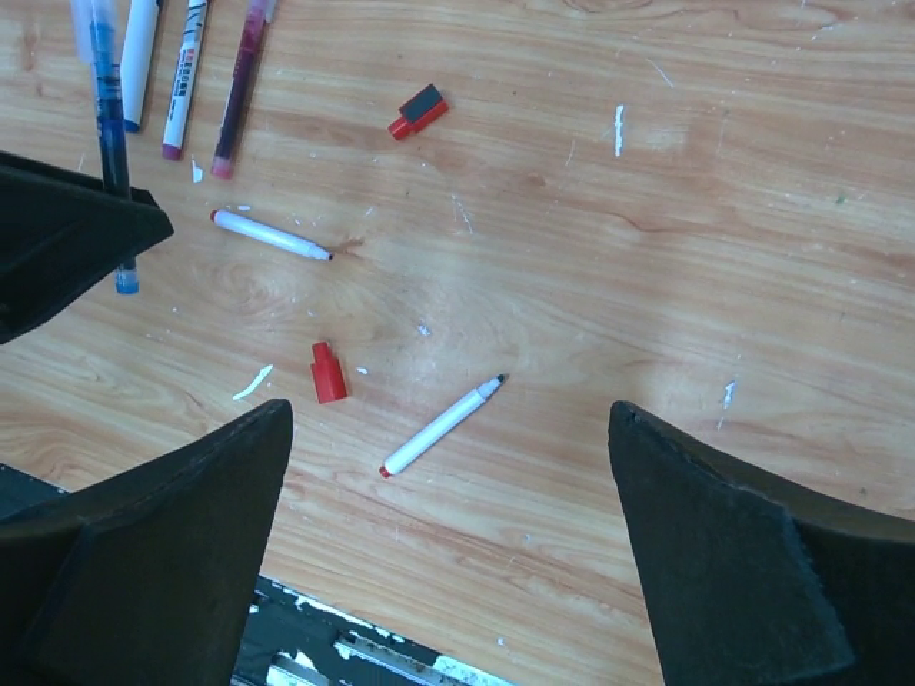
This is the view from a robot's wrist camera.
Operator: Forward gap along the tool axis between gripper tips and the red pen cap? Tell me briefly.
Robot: About 0.105 metres, forward only.
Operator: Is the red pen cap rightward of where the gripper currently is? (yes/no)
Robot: no
